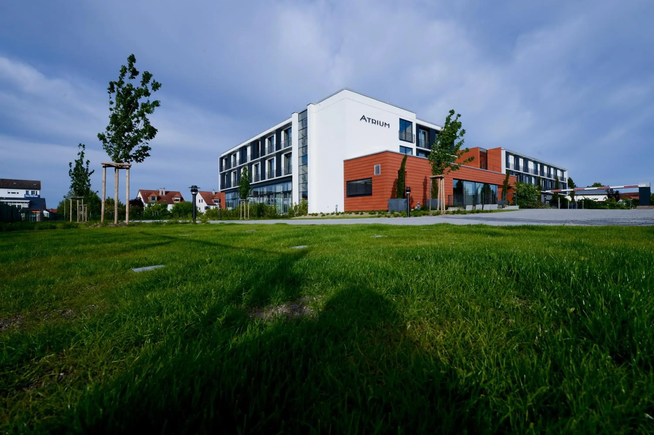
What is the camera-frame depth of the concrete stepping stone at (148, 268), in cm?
313.9
